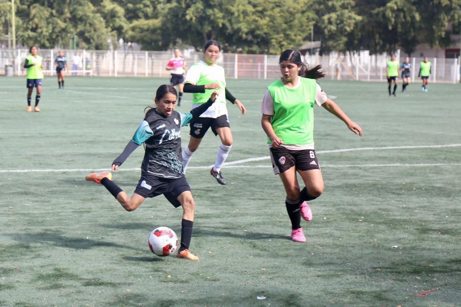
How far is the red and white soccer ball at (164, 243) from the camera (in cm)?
567.6
